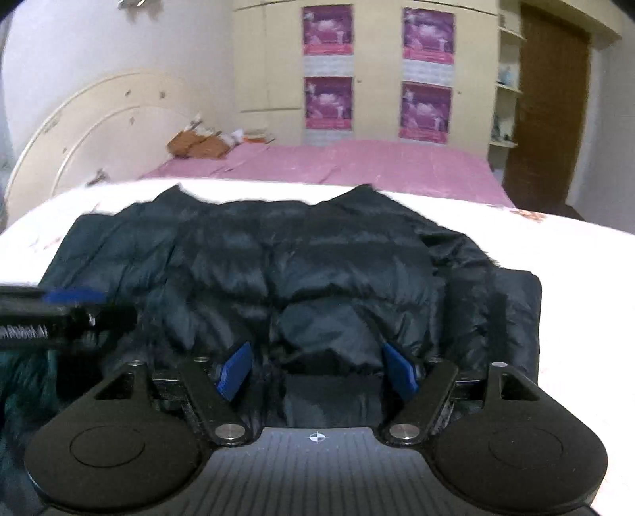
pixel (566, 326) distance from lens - 23.5 centimeters.
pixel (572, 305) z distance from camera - 25.9 centimeters.
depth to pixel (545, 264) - 32.5 centimeters.
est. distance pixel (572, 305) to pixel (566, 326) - 4.8 centimeters.
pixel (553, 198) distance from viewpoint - 229.9 centimeters.
